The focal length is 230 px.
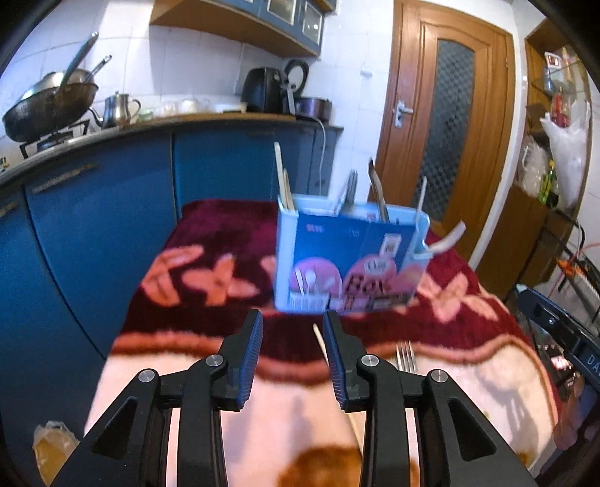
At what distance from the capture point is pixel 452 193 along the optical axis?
1219 millimetres

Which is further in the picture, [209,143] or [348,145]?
[348,145]

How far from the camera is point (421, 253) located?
256 mm

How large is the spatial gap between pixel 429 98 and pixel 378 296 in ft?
4.768

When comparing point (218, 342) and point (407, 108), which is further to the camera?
point (407, 108)

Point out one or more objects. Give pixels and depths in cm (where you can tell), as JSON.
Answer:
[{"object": "wooden chopstick", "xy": [321, 343]}, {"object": "light-blue utensil box", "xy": [349, 258], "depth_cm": 22.3}, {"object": "metal fork", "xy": [407, 356], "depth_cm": 20.7}, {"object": "dark red flowered blanket", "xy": [210, 239], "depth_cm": 36.4}]

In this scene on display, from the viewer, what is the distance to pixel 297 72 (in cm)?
118.3

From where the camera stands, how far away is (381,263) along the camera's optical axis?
23.1 centimetres

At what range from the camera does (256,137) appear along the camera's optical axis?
73.7 centimetres

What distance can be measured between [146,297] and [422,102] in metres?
1.602

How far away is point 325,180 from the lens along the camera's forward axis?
1505 millimetres

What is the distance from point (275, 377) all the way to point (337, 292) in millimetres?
110

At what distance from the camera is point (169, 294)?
0.886 ft

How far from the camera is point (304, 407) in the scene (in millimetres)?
164

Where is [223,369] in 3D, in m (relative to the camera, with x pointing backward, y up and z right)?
(-0.078, -0.043, -0.027)

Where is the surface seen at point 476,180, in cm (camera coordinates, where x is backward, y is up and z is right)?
(-109.4, 49.3, 116.8)

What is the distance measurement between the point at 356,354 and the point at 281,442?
0.123m

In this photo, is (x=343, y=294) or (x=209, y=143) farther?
(x=209, y=143)
